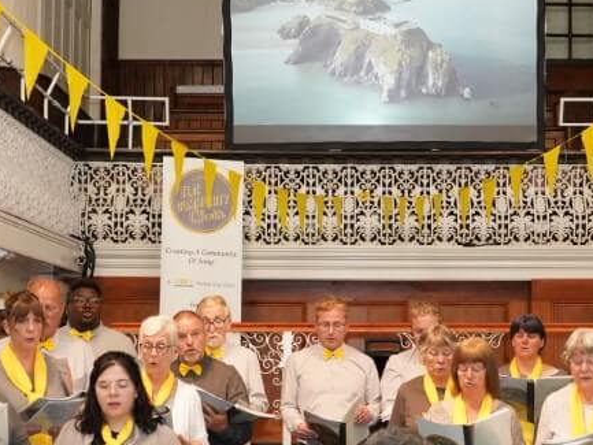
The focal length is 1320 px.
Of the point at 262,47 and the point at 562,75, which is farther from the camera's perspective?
the point at 562,75

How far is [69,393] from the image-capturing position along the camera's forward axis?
5.75m

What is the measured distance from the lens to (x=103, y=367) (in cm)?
461

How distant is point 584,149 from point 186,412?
5.77m

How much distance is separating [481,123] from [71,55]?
4.36 m

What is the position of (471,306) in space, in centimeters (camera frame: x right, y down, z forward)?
(153, 73, 1144)

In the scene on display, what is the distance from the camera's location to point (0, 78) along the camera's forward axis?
9846mm

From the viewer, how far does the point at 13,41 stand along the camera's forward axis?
35.8 ft

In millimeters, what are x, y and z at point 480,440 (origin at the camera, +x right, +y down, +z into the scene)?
(705, 835, 5006)

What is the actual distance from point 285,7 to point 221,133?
142 inches

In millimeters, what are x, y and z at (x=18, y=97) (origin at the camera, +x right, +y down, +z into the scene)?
(-1832, -816, 8870)

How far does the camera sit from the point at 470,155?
11160 mm

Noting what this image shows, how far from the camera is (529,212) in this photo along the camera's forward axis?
36.5 ft

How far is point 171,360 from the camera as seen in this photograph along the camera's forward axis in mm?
5453

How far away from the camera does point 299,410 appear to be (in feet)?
21.7

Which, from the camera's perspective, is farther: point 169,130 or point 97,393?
point 169,130

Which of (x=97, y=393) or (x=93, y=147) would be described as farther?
(x=93, y=147)

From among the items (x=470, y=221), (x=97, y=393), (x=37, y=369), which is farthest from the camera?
(x=470, y=221)

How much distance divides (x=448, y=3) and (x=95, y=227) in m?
3.59

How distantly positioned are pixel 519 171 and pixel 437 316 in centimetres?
379

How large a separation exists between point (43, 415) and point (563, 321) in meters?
6.67

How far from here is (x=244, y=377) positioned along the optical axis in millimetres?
6702

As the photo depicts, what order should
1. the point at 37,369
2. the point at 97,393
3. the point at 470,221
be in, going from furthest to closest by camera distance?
1. the point at 470,221
2. the point at 37,369
3. the point at 97,393
